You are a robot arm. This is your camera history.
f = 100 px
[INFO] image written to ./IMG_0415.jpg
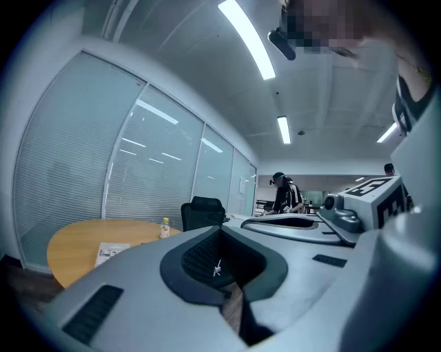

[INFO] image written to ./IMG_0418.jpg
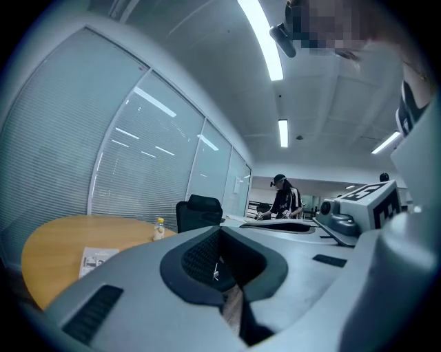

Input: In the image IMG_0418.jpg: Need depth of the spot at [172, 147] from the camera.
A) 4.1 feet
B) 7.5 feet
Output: A
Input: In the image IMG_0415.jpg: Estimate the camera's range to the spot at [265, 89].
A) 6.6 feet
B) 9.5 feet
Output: A
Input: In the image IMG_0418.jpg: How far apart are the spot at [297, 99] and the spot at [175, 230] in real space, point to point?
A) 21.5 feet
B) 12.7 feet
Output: B
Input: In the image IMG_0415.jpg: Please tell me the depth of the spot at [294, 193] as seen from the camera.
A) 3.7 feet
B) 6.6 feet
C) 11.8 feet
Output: A
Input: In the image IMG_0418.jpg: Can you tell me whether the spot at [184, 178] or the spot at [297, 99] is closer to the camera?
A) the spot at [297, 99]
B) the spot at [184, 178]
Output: B
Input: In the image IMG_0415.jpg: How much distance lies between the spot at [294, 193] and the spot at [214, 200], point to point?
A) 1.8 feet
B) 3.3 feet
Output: B
